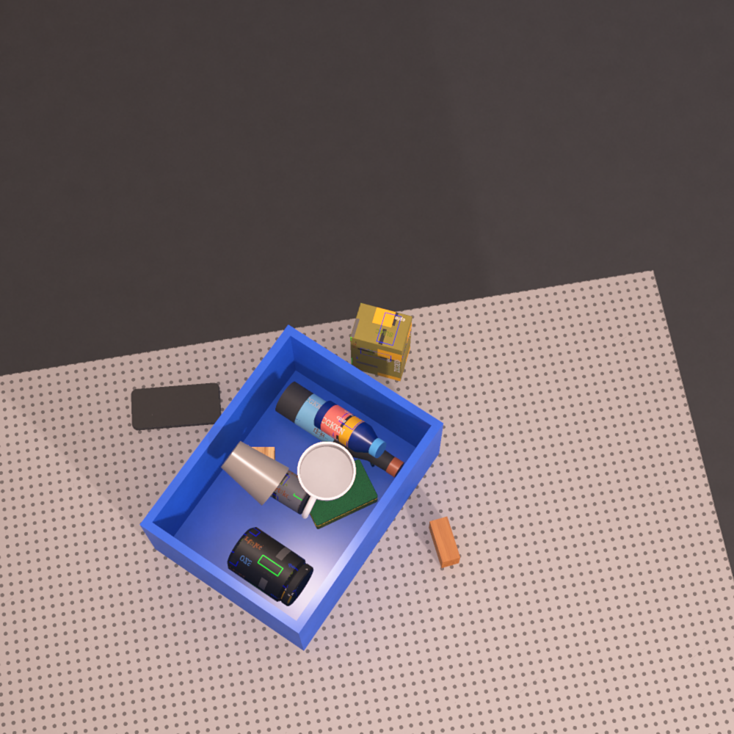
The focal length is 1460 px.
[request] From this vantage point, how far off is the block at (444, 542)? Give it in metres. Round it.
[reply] Its depth is about 2.4 meters.
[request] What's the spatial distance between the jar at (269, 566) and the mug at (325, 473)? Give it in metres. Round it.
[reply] roughly 0.2 meters
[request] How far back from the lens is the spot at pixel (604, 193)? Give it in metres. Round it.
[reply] Around 3.4 meters.
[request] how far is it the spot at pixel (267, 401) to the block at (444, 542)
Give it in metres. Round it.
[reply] Roughly 0.4 meters.
